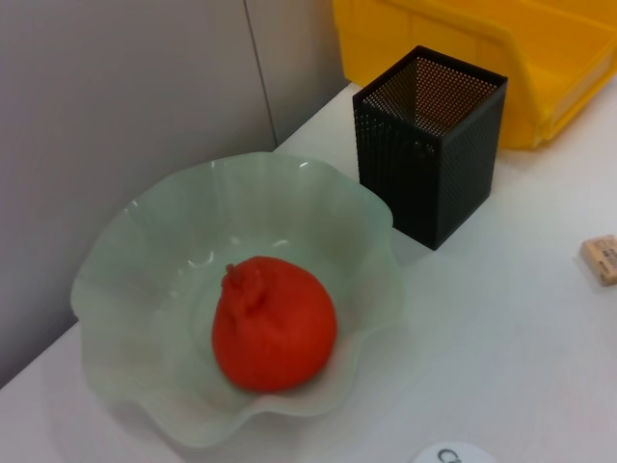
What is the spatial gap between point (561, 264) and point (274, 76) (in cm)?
28.8

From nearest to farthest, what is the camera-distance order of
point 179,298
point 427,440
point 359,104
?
point 427,440 → point 359,104 → point 179,298

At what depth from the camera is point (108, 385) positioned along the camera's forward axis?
33.7 cm

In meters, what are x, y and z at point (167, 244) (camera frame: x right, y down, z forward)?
(-0.099, 0.008, 0.431)

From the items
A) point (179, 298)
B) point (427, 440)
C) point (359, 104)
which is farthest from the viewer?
point (179, 298)

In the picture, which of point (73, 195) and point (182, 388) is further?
point (73, 195)

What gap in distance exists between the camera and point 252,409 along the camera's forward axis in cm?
31.4

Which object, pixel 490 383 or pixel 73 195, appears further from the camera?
pixel 73 195

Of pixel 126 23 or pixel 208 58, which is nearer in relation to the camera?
pixel 126 23

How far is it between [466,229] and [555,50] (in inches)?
7.84

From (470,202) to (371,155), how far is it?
0.278 ft

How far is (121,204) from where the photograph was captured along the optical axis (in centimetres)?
45.8

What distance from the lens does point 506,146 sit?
47.2 cm

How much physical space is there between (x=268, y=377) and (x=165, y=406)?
6.0 cm

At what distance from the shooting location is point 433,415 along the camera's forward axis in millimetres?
353

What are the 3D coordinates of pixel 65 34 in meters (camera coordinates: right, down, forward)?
(-0.146, -0.123, 0.365)

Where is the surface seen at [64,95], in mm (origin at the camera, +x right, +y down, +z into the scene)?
(-153, -90, 382)

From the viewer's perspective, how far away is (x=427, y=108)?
17.29 inches

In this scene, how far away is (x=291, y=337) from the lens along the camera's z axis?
342 mm

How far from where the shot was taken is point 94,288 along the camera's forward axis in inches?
15.20

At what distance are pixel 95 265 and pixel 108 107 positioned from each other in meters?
0.111

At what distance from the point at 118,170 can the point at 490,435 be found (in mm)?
312

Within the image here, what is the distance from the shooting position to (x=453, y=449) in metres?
0.339
